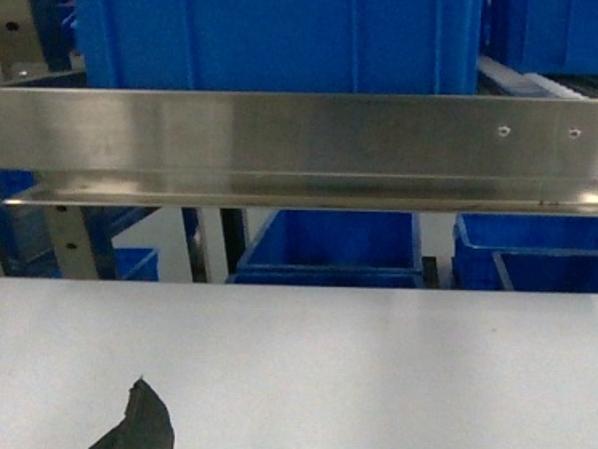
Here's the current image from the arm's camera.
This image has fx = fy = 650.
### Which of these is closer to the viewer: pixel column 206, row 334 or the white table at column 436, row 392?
The white table at column 436, row 392

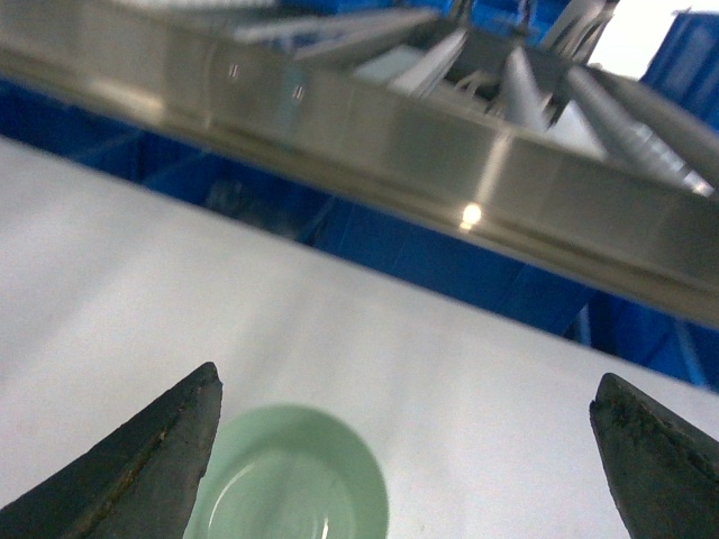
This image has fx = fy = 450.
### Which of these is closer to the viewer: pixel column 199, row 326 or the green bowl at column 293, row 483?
The green bowl at column 293, row 483

